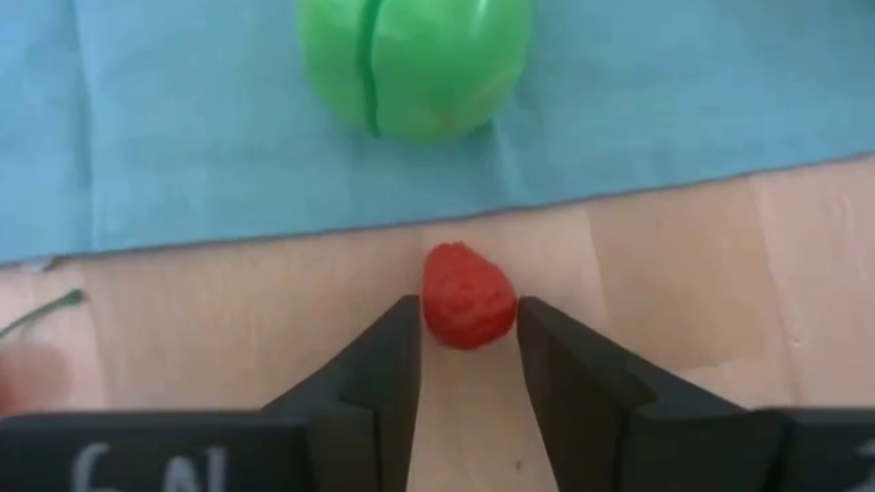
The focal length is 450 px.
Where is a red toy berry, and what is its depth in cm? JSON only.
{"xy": [469, 294], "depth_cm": 10.7}
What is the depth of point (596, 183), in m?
0.12
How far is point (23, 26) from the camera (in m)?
0.12
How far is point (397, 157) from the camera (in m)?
0.12
